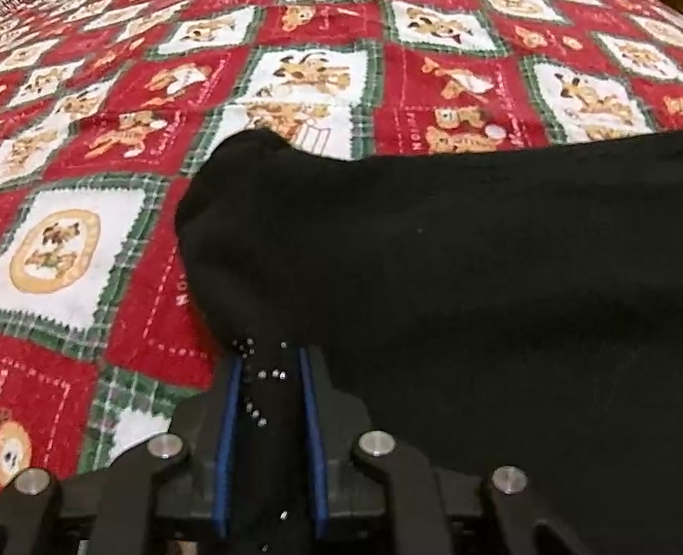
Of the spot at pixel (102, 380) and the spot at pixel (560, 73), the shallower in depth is the spot at pixel (102, 380).
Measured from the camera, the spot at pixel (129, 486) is 0.061 metres away.
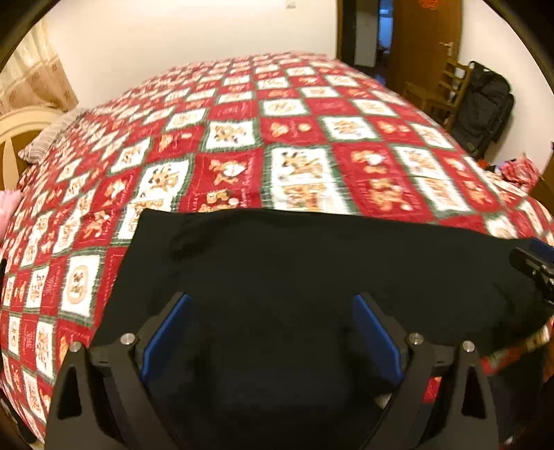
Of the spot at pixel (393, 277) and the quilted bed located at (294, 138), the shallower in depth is the spot at pixel (393, 277).
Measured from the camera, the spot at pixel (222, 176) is 0.253 metres away.
